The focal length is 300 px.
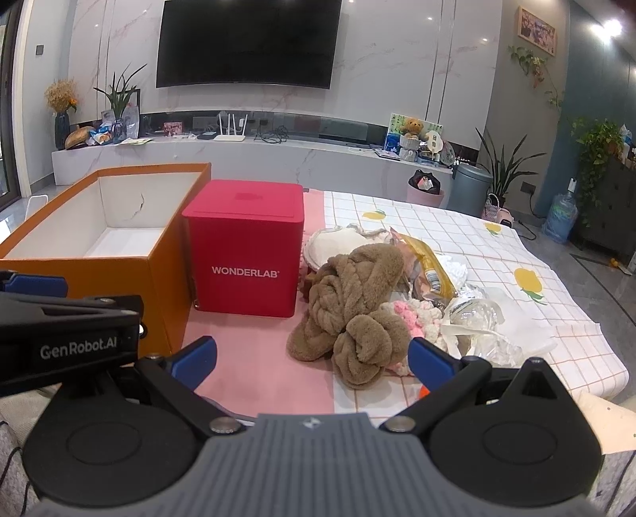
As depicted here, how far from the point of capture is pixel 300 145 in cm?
172.7

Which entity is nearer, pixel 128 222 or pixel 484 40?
pixel 128 222

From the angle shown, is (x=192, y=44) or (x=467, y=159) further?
(x=467, y=159)

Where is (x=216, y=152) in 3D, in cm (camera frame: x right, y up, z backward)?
(-61.4, 72.5, -169.3)

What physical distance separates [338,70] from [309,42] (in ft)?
0.898

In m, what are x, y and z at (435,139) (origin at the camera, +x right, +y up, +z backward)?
(0.825, 0.882, -1.778)

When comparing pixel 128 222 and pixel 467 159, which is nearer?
pixel 128 222

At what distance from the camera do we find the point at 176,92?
65.82 inches

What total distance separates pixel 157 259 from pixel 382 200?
0.573m

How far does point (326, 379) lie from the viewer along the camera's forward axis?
262 millimetres

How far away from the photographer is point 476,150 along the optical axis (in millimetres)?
1861

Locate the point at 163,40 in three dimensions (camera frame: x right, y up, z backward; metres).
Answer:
(-1.017, 1.536, -1.367)

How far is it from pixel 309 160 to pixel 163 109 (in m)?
1.180

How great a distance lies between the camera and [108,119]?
1.669 m

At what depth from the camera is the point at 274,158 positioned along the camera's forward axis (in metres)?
1.717

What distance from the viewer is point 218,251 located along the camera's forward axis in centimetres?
27.5

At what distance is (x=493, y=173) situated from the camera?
72.34 inches

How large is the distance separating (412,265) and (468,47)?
82.75 inches

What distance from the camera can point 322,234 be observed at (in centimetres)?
40.4

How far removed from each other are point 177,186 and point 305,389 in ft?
1.202

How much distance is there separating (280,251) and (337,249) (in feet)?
0.369

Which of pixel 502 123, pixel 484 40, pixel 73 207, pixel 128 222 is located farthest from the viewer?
pixel 502 123

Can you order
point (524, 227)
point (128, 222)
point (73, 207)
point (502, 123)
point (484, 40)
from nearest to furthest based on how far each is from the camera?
point (73, 207), point (128, 222), point (484, 40), point (502, 123), point (524, 227)
